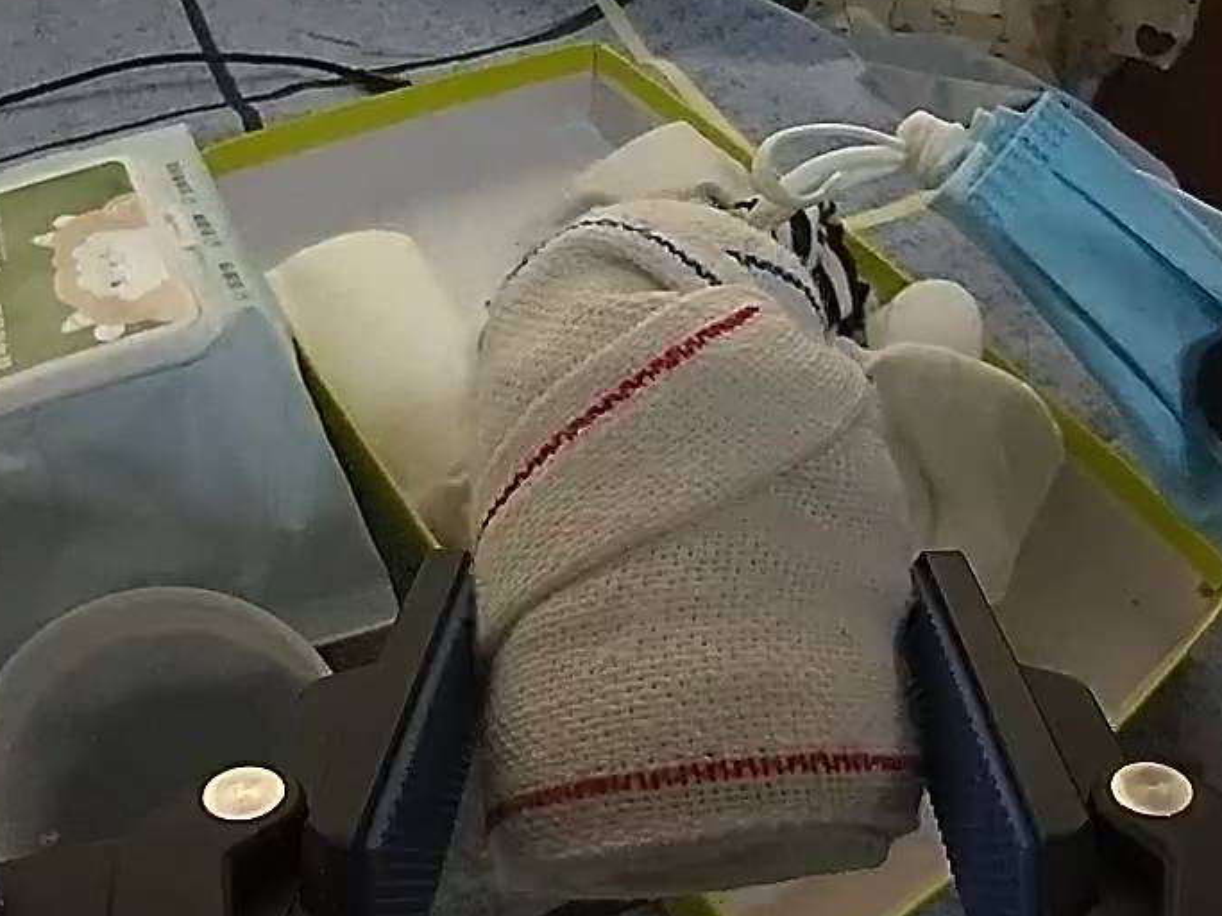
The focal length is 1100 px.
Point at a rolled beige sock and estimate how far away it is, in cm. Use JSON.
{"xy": [673, 584], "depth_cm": 9.6}
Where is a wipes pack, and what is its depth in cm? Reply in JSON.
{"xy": [101, 339], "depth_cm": 20.3}
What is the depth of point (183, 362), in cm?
20.9
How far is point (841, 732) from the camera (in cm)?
9.1
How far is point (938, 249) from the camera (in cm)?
37.5
